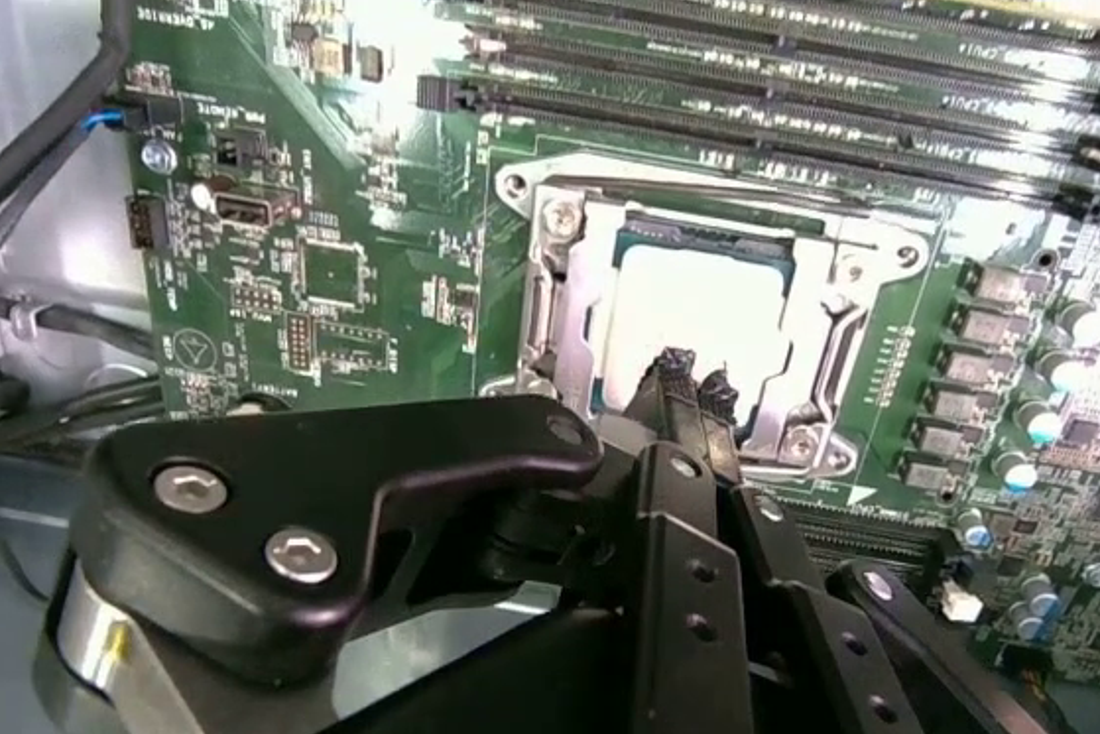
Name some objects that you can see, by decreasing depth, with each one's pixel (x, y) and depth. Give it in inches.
1. cylindrical capacitor: [1028, 626], 8.7 in
2. cylindrical capacitor: [1039, 595], 8.6 in
3. cylindrical capacitor: [973, 530], 8.2 in
4. cylindrical capacitor: [1014, 469], 7.9 in
5. cylindrical capacitor: [1038, 420], 7.6 in
6. cylindrical capacitor: [1065, 372], 7.3 in
7. black memory slot: [435, 93], 6.9 in
8. black memory slot: [823, 103], 6.6 in

